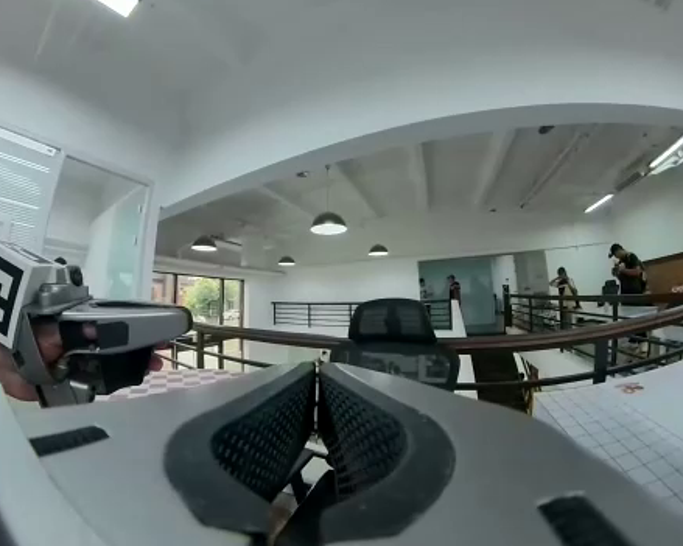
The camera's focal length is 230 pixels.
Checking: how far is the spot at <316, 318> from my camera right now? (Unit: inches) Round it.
~283 in

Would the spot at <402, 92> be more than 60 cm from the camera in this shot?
Yes

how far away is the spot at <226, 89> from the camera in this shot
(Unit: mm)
~1796 mm

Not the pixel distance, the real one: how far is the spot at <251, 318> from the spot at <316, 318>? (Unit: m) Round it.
~2.14 m

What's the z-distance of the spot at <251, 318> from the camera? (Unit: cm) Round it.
~727 cm

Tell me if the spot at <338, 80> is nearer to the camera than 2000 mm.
Yes

